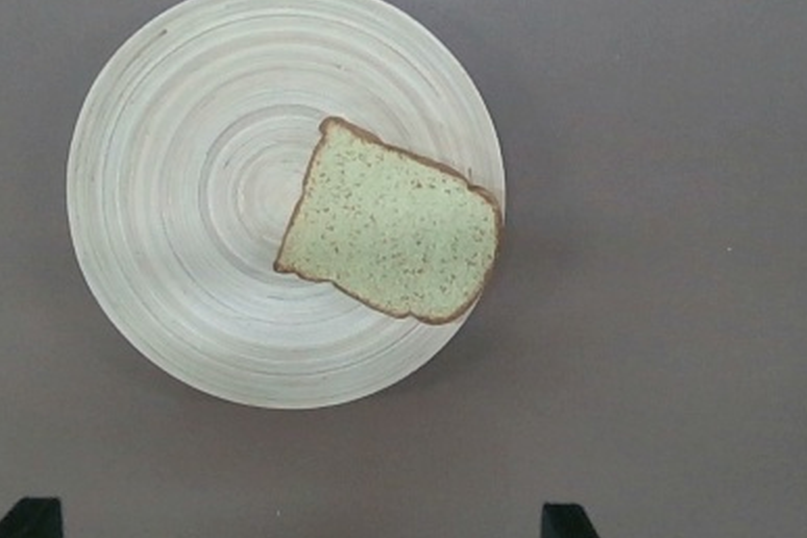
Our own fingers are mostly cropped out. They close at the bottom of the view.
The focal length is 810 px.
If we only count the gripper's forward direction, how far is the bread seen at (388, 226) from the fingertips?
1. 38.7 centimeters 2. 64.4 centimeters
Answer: 1. 38.7 centimeters
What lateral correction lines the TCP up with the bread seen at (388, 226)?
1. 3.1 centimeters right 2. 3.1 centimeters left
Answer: 1. 3.1 centimeters right
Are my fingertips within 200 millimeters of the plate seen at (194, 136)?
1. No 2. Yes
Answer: 1. No
